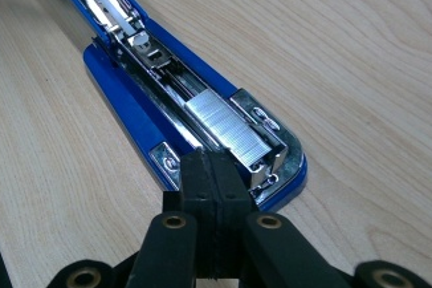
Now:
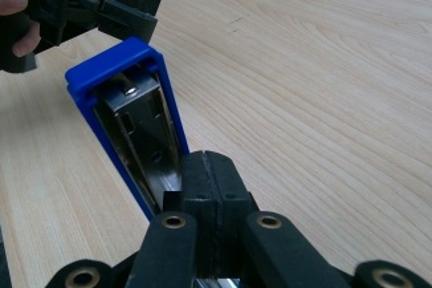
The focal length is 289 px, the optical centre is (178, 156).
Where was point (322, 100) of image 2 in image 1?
out of view
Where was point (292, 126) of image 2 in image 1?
out of view
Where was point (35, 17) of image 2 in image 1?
out of view
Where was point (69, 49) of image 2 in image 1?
out of view
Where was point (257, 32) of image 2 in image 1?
out of view
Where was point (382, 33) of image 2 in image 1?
out of view
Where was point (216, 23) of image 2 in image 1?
out of view
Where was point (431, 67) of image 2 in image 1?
out of view
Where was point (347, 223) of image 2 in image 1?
[289, 27]
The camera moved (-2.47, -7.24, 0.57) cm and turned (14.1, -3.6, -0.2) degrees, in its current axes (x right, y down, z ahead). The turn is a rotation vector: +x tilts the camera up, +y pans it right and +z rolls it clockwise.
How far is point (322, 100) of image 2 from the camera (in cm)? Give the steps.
Same point in image 1: out of view, so can't triangulate
Depth: about 24.1 cm
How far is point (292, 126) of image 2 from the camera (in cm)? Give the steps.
Same point in image 1: out of view, so can't triangulate
Depth: about 22.8 cm
